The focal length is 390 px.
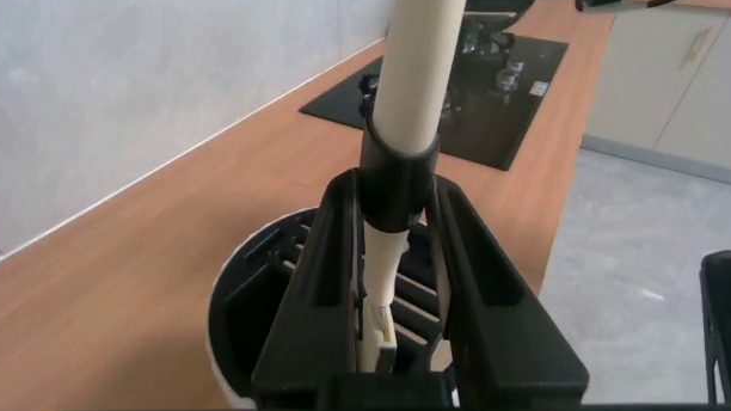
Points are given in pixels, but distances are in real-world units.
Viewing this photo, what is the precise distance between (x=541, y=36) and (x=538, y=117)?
529mm

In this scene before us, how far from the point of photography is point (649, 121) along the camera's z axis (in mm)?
1920

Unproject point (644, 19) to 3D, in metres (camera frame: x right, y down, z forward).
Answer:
(1.227, -0.816, 1.665)

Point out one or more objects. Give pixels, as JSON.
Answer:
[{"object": "cream handle", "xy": [419, 71]}]

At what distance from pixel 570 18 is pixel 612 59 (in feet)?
2.361

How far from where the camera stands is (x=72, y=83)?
1.679 ft

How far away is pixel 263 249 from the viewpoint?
0.214 m

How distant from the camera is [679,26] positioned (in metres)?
1.650

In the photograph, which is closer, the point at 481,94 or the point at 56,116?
the point at 56,116

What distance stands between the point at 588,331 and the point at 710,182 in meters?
1.358

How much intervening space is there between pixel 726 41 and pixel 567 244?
3.567 feet

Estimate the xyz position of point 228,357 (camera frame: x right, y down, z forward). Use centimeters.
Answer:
(-5.9, 6.6, 16.6)

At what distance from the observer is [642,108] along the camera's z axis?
1902mm

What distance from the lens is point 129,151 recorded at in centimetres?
61.4

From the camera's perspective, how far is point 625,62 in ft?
5.978

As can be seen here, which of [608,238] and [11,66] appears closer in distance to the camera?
[11,66]

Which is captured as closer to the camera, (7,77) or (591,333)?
(7,77)

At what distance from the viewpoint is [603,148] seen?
82.37 inches
